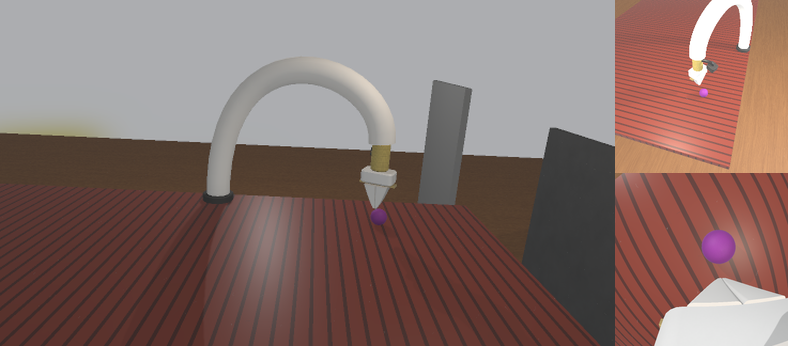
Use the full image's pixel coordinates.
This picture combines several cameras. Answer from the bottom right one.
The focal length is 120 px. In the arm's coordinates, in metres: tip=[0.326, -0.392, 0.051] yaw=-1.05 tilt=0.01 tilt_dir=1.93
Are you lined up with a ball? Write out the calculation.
Ball: pixel (718, 246)
Going straight down, the gripper lands at: (714, 267)
Error right in the image ≈ -0.003 m
Error up in the image ≈ 0.037 m
Image right, in the arm's axes = (cos(yaw), sin(yaw)) = (cos(-1.05), sin(-1.05)) = (0.498, -0.867)
Image up, in the arm's axes = (-sin(yaw), cos(yaw)) = (0.867, 0.498)
Move = error right × image right + error up × image up = -0.003 × (0.498, -0.867) + 0.037 × (0.867, 0.498) = (0.031, 0.021) m
Target = tip + move = (0.326, -0.392) + (0.031, 0.021) = (0.357, -0.371) m
Distance to move = √(0.031² + 0.021²) = 0.037 m
Lined up (within 0.02 m)? 0.037 ≥ 0.02, so no
